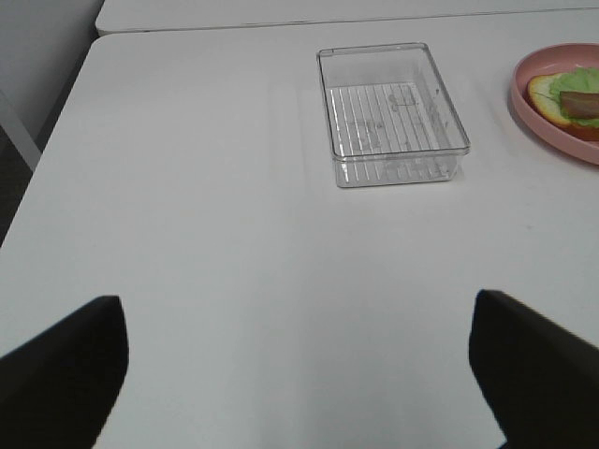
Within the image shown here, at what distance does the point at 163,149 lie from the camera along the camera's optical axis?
52.8 cm

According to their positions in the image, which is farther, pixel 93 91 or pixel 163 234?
pixel 93 91

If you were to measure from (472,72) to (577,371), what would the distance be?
0.59 m

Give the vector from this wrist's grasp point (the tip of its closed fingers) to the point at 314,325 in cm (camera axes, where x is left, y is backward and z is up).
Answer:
(-1.3, -26.0, -6.9)

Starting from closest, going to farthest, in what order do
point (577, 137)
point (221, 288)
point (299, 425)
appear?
1. point (299, 425)
2. point (221, 288)
3. point (577, 137)

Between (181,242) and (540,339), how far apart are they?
0.38 metres

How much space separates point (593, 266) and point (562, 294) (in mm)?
46

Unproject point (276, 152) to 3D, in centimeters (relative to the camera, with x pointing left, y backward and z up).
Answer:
(2.4, -51.8, 5.7)

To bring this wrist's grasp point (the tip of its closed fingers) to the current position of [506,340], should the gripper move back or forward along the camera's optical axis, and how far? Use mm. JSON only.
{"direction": "back", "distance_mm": 17}

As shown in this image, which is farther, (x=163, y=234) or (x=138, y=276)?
(x=163, y=234)

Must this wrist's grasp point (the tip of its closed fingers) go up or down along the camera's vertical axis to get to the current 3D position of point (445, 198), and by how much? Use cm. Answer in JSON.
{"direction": "up", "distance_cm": 3.7}

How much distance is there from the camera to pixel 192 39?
26.69 inches

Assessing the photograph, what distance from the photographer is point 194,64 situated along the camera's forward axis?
637 mm

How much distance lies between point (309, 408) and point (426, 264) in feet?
0.54

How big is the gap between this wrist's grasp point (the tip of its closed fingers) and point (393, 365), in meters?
0.26

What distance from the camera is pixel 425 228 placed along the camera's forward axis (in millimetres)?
443

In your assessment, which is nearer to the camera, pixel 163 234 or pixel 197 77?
pixel 163 234

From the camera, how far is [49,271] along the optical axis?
0.42 metres

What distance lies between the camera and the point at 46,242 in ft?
1.47

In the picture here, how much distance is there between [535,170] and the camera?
0.49 metres

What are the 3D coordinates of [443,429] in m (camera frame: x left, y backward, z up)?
(-0.102, -0.326, -0.158)

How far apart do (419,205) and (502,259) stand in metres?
0.09

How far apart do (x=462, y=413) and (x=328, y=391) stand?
97 millimetres

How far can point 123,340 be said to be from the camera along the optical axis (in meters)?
0.12

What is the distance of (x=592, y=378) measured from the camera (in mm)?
77

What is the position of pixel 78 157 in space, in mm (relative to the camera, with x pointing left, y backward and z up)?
(247, -524, 52)

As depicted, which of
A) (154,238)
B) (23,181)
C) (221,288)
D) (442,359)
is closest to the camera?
(442,359)
